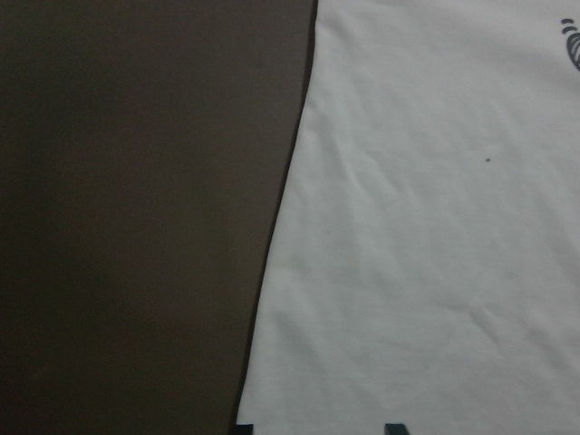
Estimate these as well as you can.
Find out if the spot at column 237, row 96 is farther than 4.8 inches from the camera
yes
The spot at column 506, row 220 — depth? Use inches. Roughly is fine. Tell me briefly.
Estimated at 8 inches.
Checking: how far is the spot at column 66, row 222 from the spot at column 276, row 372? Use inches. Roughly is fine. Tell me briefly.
About 4 inches, straight-line.
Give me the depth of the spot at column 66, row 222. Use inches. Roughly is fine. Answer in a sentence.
The camera is 7 inches from the spot at column 66, row 222.
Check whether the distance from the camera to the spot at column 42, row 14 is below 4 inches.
no
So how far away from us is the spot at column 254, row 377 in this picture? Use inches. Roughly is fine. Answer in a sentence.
I'd say 7 inches.
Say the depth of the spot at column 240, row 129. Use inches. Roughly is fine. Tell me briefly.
8 inches or so.
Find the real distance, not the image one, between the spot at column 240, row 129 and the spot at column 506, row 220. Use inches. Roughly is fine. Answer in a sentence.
I get 6 inches.
